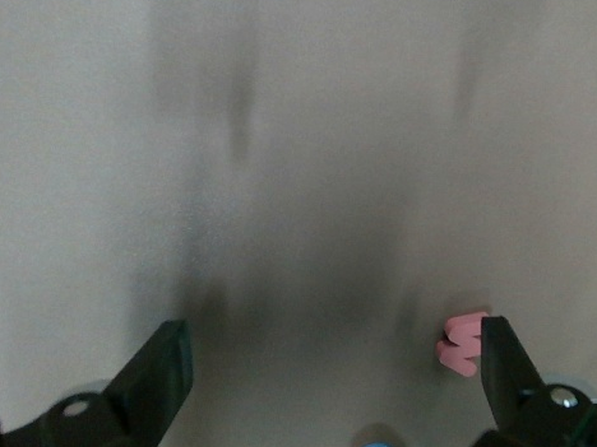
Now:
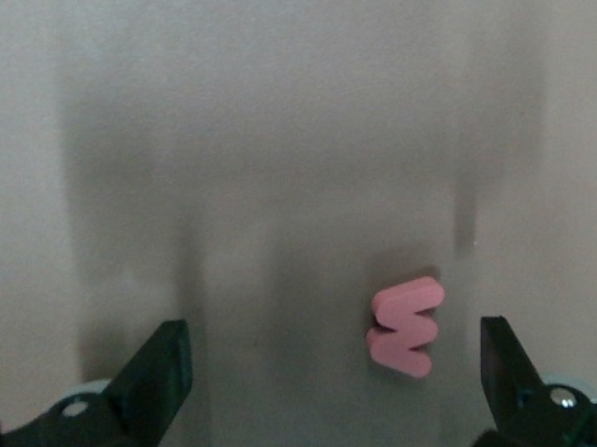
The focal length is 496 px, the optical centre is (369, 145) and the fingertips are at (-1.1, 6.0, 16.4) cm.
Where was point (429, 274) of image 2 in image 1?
[484, 309]
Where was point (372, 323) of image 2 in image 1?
[442, 338]
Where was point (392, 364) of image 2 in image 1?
[452, 367]
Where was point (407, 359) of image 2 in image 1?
[462, 365]
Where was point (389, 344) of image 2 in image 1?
[452, 354]
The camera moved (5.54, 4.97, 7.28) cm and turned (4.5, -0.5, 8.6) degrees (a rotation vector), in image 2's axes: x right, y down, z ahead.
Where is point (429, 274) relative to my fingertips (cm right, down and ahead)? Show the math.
In image 1: (484, 309)
Lens distortion: small
Corrected for the turn = (484, 309) rotated by (-4.5, 0.5, -8.6) degrees = (519, 334)
Disparity in x = 519 - 429 = 90 px
Pixels from centre = 519 - 369 = 150 px
Depth = (focal length * move right - pixels from centre * move ahead) / disparity = (496 * 5.54 - 150 * 7.28) / 90 = (2747.84 - 1092) / 90 = 1655.84 / 90 = 18.4 cm
Right of the camera = (x - centre x) * depth / focal length = (429 - 369) * 18.4 / 496 = 2.2 cm
Down from the camera = (y - centre y) * depth / focal length = (274 - 145) * 18.4 / 496 = 4.8 cm
Offset = (right, down, depth) - fingertips = (2.2, 4.8, 18.4) - (-1.1, 6.0, 16.4) = (3.3, -1.2, 2.0) cm
Between the fingers? no
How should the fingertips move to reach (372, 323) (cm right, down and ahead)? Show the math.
In image 1: (442, 338)
Lens distortion: small
Corrected for the turn = (442, 338) rotated by (-4.5, 0.5, -8.6) degrees = (481, 370)
Disparity in x = 481 - 372 = 109 px
Pixels from centre = 481 - 369 = 112 px
Depth = (focal length * move right - pixels from centre * move ahead) / disparity = (496 * 5.54 - 112 * 7.28) / 109 = (2747.84 - 815.36) / 109 = 1932.48 / 109 = 17.7 cm
Right of the camera = (x - centre x) * depth / focal length = (372 - 369) * 17.7 / 496 = 0.1 cm
Down from the camera = (y - centre y) * depth / focal length = (323 - 145) * 17.7 / 496 = 6.4 cm
Offset = (right, down, depth) - fingertips = (0.1, 6.4, 17.7) - (-1.1, 6.0, 16.4) = (1.2, 0.4, 1.3) cm
Between the fingers? maybe
